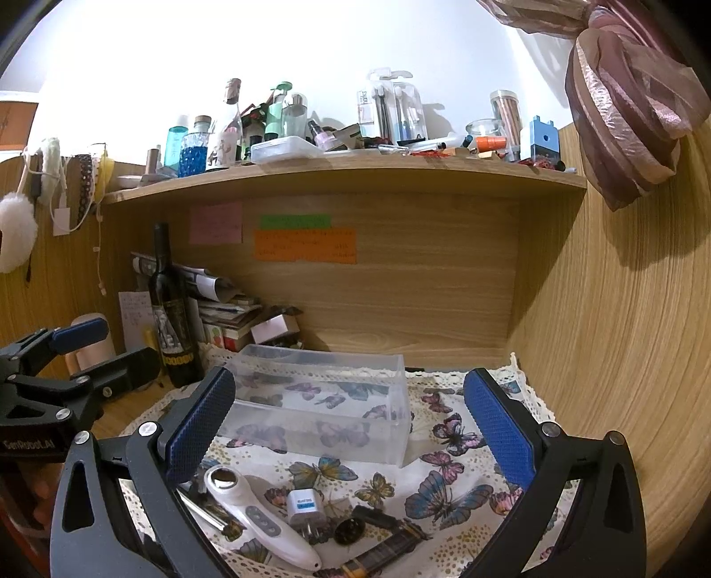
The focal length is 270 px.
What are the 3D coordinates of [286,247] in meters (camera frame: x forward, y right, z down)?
(0.523, -0.122, -0.092)

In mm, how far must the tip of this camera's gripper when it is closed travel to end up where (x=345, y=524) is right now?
181

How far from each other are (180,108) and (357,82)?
479 mm

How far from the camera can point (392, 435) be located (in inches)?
10.47

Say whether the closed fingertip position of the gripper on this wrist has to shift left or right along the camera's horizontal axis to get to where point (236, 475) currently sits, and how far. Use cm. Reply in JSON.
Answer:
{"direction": "left", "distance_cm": 11.5}

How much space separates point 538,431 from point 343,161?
28.3 centimetres

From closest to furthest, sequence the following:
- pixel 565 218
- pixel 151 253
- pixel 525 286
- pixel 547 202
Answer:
1. pixel 565 218
2. pixel 547 202
3. pixel 525 286
4. pixel 151 253

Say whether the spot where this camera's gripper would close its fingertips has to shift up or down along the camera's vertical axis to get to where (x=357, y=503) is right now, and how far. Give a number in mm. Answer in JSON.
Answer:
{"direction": "down", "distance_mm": 179}

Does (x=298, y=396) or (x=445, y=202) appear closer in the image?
(x=298, y=396)

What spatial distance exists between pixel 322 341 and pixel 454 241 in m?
0.32

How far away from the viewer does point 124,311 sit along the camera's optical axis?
0.41 m

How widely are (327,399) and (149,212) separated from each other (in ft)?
1.78

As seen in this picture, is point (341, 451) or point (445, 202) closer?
point (341, 451)

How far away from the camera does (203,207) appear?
52.7cm

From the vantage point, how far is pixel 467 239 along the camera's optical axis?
0.47m

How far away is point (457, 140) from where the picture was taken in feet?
0.87

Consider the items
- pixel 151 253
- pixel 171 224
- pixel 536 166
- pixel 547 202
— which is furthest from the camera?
pixel 171 224

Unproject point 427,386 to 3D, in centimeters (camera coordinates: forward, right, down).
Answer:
(44.6, 13.7, 16.0)

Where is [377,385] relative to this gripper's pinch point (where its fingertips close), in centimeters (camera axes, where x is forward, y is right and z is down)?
(32.3, 4.7, 11.9)

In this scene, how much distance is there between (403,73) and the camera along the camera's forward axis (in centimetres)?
37.7

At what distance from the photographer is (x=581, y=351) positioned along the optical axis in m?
0.24

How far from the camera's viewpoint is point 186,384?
1.350ft

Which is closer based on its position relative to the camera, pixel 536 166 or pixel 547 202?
pixel 536 166

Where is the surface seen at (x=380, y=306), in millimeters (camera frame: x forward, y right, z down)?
(521, 60, 22)

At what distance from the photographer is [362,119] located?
0.41m

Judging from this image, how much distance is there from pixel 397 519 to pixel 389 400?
0.725ft

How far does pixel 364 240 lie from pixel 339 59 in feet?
1.37
